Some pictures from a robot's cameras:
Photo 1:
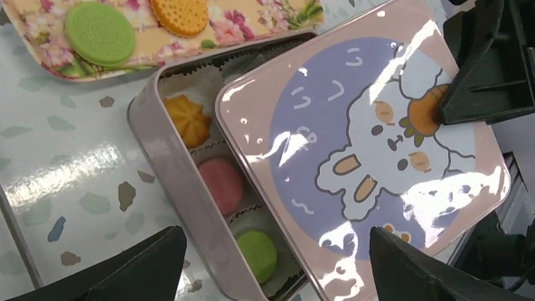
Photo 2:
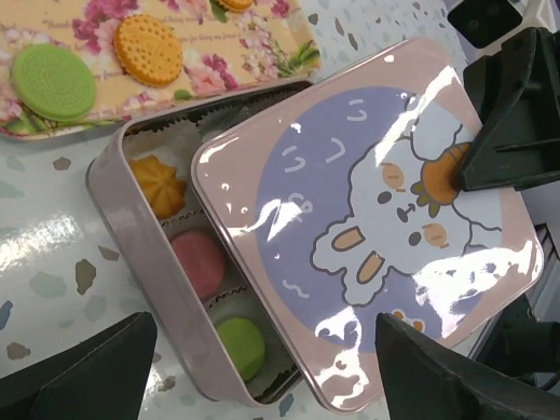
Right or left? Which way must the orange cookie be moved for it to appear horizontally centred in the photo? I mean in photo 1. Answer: Right.
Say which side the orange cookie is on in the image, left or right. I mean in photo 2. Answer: Left.
